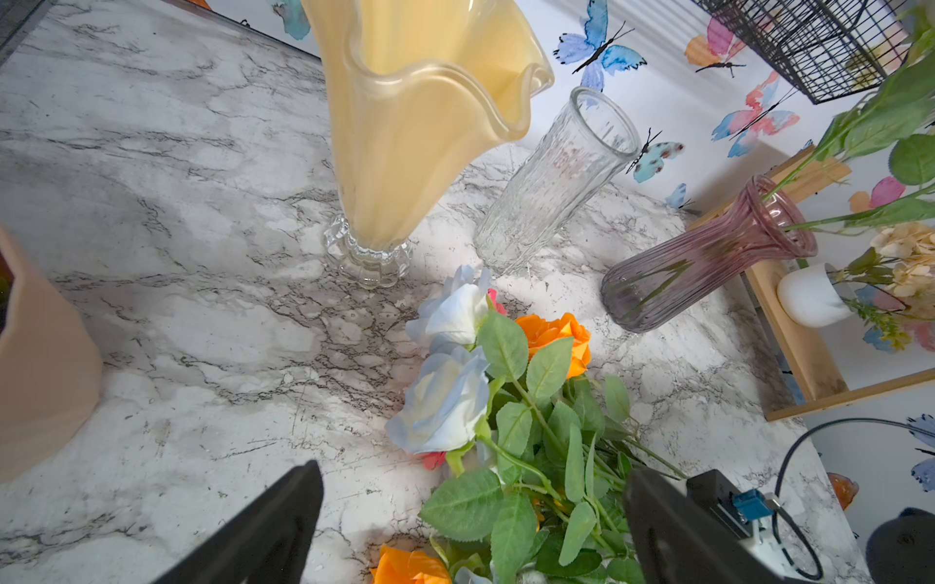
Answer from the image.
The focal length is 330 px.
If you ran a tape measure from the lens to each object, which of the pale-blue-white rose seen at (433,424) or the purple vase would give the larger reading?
the purple vase
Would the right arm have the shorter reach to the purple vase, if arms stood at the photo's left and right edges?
yes
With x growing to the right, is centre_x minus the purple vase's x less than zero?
yes
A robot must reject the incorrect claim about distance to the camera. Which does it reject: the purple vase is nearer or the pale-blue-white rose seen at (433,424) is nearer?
the purple vase is nearer
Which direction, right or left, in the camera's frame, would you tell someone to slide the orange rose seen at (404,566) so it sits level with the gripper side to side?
right
